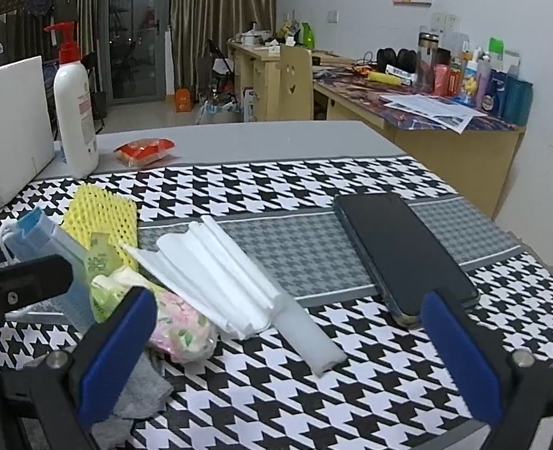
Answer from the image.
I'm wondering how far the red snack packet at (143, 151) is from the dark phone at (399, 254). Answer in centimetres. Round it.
Taking depth into account, the dark phone at (399, 254) and the red snack packet at (143, 151) are 32 centimetres apart.
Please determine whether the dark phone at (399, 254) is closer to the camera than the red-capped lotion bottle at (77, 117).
Yes
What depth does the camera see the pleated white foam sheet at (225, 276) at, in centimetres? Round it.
The range from the camera to the pleated white foam sheet at (225, 276) is 23 centimetres.
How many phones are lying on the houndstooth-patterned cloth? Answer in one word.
One
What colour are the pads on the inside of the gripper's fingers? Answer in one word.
Blue
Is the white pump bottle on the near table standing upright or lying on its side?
The pump bottle is standing upright.
